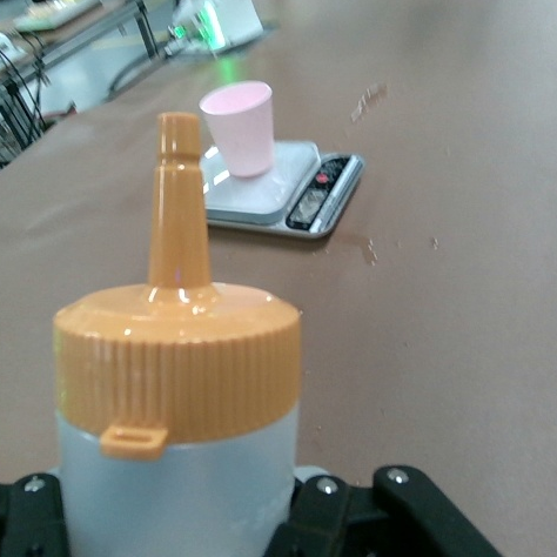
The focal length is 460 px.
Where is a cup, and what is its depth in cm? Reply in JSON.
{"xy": [239, 113], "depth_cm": 45.5}
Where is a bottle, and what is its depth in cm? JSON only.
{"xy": [178, 366], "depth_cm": 7.6}
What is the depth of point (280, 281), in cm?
44.1
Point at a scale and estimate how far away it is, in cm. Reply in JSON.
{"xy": [299, 199], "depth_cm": 49.1}
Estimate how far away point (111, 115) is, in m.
0.88
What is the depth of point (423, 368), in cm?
33.8
